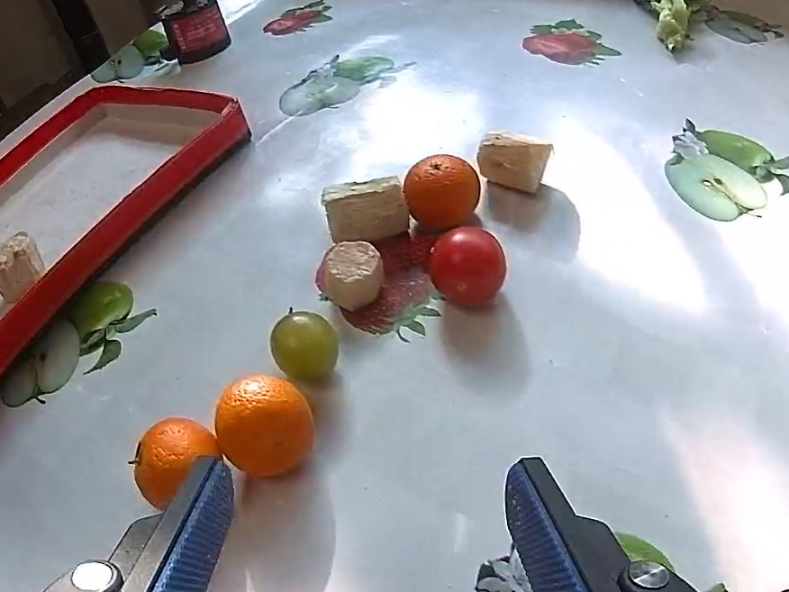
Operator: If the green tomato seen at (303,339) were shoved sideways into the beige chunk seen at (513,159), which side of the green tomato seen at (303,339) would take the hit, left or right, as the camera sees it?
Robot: right
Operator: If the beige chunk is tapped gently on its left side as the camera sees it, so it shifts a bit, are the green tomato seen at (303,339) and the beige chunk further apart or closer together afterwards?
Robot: further apart
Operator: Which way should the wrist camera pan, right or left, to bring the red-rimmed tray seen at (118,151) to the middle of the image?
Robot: left
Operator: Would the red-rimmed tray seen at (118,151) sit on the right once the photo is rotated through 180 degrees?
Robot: yes
